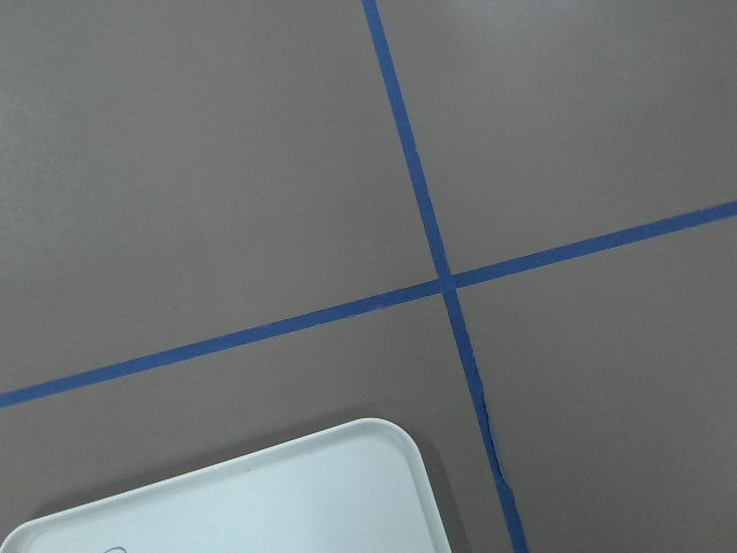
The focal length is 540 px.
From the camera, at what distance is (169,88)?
414 millimetres

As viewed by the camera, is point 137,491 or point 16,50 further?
point 16,50

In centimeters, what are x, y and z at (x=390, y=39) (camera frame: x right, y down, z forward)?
(1.6, -18.0, 40.2)

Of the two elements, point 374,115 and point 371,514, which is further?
point 374,115

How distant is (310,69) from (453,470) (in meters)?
0.308

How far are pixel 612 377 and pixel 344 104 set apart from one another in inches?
10.63

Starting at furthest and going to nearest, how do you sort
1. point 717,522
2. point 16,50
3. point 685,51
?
point 16,50 → point 685,51 → point 717,522

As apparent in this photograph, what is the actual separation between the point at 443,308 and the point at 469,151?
0.377 feet

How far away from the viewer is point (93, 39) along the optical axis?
0.424 meters

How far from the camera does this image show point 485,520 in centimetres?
35.6

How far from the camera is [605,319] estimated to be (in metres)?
0.365

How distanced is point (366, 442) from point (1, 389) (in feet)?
0.904

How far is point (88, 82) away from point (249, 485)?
1.090 ft

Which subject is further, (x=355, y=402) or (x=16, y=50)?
(x=16, y=50)

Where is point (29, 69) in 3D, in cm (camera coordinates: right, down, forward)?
(-27.2, -16.8, 42.7)

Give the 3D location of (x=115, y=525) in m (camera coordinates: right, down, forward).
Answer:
(-0.179, 0.174, 0.377)

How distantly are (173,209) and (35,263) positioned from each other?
0.115 meters

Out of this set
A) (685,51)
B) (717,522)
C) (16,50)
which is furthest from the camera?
(16,50)

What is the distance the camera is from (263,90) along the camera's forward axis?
40.6 cm

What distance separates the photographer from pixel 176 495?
37.6cm

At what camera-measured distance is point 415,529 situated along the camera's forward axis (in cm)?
35.8

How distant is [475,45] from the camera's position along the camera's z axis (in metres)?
0.395

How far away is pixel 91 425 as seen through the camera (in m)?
0.388
